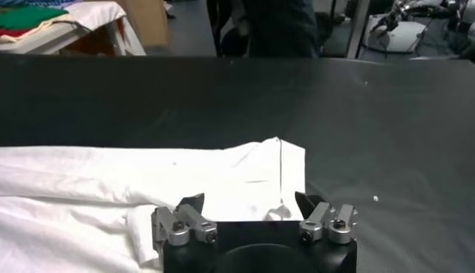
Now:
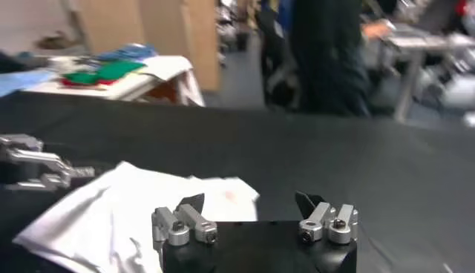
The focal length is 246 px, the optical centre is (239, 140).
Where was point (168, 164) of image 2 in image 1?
[89, 121]
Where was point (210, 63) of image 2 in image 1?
[156, 14]
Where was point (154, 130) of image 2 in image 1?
[75, 87]
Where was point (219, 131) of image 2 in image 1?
[151, 79]
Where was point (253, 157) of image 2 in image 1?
[187, 102]
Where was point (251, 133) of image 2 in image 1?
[187, 78]
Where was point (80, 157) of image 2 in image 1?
out of view
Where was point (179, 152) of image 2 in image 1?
[103, 107]
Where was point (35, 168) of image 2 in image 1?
out of view
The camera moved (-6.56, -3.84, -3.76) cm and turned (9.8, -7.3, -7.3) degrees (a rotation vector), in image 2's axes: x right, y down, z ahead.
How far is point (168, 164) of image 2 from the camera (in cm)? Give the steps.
Same point in image 1: (89, 121)
Lens distortion: small
Corrected for the turn = (89, 121) rotated by (-9.8, 7.3, 7.3) degrees = (130, 147)
Disparity in x = 130 - 168 = -38 px
Pixels from centre = 130 - 239 = -109 px
Depth = (focal length · move right - pixels from centre · move ahead) / disparity = (246 · (-6.56) - (-109) · (-3.76)) / (-38) = (-1613.76 - 409.84) / (-38) = -2023.6 / (-38) = 53.3 cm
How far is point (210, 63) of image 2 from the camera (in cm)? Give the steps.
Same point in image 1: (156, 14)
Lens distortion: small
Corrected for the turn = (156, 14) rotated by (-9.8, 7.3, 7.3) degrees = (206, 59)
Disparity in x = 206 - 210 = -4 px, too small to triangulate
Estimated depth ≈ 250.9 cm
